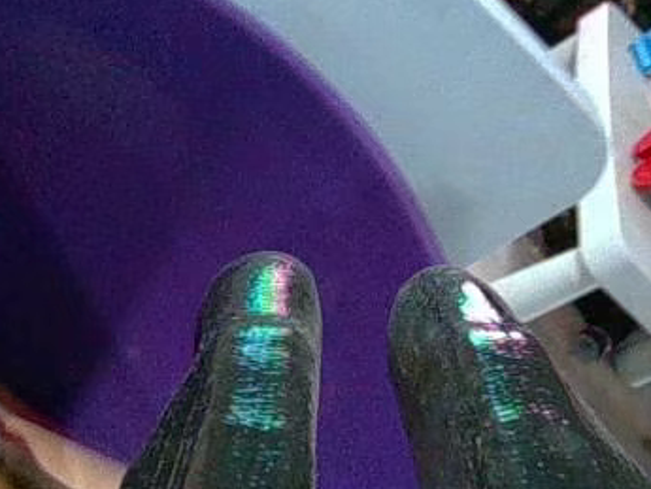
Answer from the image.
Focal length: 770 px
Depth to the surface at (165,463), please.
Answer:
6.5 centimeters
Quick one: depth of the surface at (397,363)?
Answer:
9.7 centimeters
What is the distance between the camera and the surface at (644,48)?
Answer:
104.3 centimeters
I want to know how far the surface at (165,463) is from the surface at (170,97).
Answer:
27.3 centimeters
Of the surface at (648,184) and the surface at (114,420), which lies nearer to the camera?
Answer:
The surface at (114,420)
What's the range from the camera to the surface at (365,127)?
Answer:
32.0 centimeters
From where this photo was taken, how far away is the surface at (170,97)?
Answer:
32.0 centimeters
